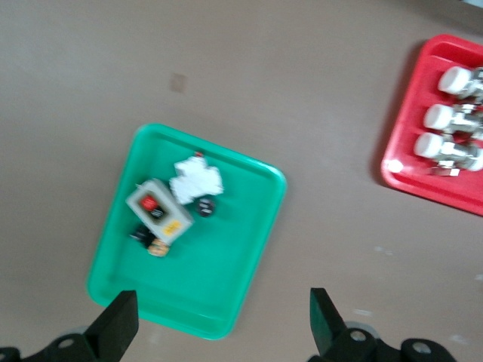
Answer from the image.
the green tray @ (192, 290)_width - 26.5 cm
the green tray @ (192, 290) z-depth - 53.5 cm
